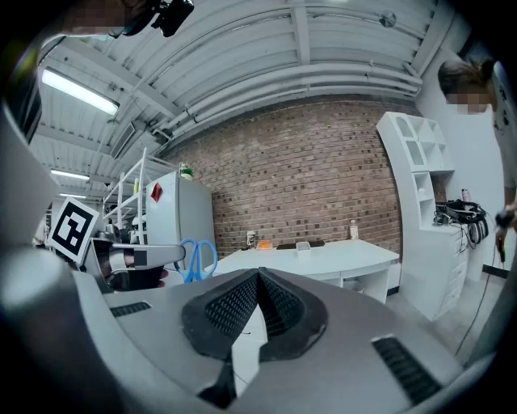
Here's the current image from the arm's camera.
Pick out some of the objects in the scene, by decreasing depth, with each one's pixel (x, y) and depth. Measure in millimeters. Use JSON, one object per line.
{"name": "orange object", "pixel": [263, 244], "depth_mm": 1169}
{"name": "green potted plant", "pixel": [186, 172], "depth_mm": 1099}
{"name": "black tray", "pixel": [315, 243], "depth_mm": 1000}
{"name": "white refrigerator", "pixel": [183, 210], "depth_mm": 974}
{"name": "clear bottle", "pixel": [353, 226], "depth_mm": 938}
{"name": "white plastic container", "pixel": [303, 248], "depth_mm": 829}

